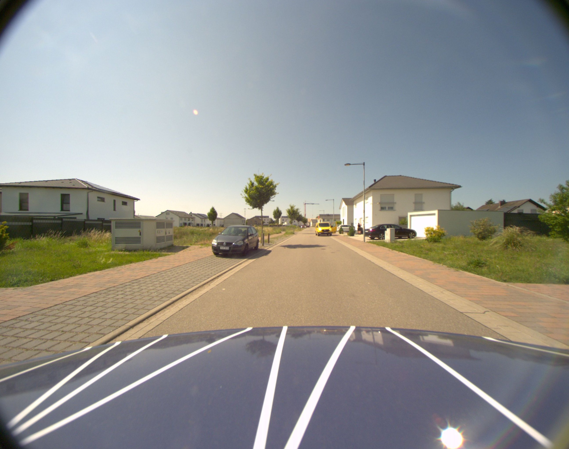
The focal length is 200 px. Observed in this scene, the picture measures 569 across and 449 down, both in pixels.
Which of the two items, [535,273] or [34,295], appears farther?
[535,273]

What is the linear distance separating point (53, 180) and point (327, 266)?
3969cm

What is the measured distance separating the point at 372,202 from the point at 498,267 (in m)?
18.6

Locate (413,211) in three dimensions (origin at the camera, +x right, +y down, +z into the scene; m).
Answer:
(15.32, -1.88, 23.91)

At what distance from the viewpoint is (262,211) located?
596 inches

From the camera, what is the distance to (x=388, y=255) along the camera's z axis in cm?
995

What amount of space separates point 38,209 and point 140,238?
27588 millimetres

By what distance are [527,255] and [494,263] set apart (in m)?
3.57

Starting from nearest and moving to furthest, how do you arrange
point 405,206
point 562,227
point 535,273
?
point 535,273 → point 562,227 → point 405,206

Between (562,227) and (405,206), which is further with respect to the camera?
(405,206)

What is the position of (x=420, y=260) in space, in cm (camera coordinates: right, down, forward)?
(559, 141, 829)

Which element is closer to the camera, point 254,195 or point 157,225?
point 157,225

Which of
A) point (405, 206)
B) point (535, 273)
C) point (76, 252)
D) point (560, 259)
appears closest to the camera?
point (535, 273)

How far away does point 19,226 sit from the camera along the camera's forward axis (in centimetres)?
1531

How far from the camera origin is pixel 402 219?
2269cm

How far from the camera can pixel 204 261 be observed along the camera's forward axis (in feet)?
29.2

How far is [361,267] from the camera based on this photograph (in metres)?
7.37

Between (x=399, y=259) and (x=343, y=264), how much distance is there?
2.69 m

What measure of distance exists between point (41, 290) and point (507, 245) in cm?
1768

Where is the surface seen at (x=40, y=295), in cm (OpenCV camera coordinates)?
(-557, 156, 455)

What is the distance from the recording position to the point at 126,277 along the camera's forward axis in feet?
20.2

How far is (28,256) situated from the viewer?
860cm

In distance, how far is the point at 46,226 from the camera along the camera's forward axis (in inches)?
681
